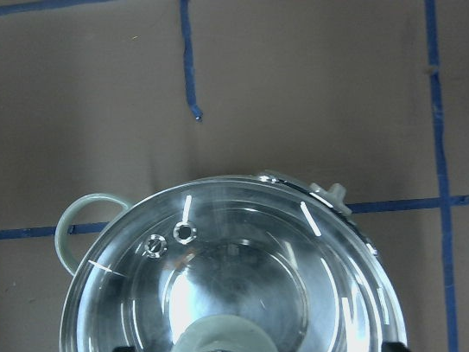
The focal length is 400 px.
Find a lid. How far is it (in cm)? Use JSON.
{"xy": [255, 250], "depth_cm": 35.6}
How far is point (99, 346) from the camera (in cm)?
30.4
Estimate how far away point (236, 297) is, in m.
0.37
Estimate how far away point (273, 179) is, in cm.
29.7
